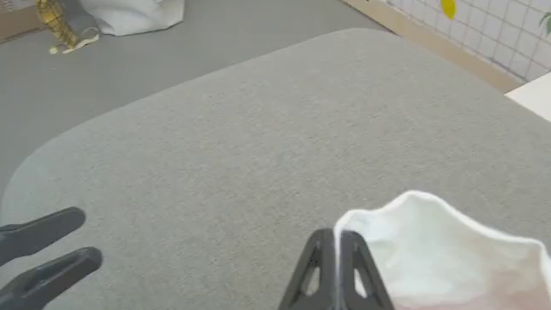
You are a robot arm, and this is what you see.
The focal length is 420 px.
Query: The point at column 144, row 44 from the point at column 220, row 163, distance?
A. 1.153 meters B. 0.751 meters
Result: A.
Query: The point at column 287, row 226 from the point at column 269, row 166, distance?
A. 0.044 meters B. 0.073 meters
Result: B.
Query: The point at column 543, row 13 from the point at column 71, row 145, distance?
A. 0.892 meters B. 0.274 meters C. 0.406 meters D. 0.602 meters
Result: A.
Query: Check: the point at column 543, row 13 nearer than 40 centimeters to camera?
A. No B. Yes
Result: A.
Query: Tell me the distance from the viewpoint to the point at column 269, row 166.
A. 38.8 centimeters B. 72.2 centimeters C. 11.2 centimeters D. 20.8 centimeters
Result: A.
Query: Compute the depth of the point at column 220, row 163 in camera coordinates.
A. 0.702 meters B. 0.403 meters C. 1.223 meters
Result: B.
